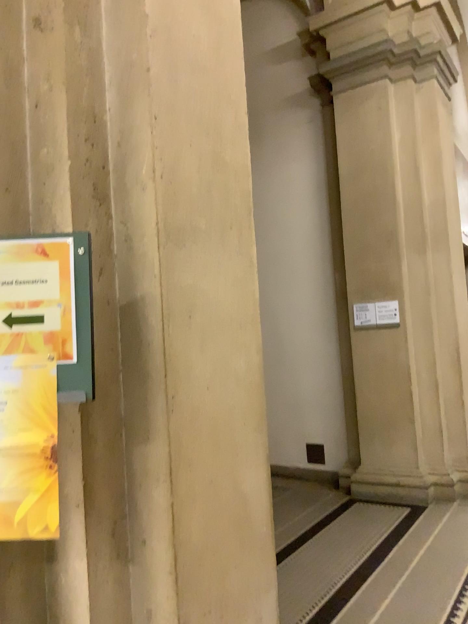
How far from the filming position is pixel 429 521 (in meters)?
4.08

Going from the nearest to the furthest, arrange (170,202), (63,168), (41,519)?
(41,519)
(63,168)
(170,202)

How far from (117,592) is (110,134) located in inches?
53.5

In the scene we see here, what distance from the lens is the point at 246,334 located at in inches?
72.8

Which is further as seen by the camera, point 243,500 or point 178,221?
point 243,500

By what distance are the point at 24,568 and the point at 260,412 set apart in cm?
88

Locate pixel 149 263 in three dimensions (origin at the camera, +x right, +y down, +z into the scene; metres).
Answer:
(-0.25, -0.14, 1.51)

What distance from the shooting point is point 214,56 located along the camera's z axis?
6.05ft

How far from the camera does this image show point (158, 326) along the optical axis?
4.94 ft

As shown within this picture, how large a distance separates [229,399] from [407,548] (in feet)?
8.59

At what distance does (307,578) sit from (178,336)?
2.44m

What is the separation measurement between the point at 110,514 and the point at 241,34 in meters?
1.86

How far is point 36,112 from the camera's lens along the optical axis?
1570 mm

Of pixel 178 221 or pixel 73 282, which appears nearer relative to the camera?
pixel 73 282

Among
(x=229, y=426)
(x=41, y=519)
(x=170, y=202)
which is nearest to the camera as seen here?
(x=41, y=519)

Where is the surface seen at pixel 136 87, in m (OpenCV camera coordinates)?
(-0.29, -0.66, 1.54)

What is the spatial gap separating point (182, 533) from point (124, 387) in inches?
17.8

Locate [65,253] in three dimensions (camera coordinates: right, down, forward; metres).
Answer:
(-0.40, -0.13, 1.23)

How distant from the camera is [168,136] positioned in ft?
5.24

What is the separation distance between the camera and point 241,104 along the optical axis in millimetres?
1956

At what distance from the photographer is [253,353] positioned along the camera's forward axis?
188 cm

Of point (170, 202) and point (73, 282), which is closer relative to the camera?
point (73, 282)

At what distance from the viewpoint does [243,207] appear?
1.92 m
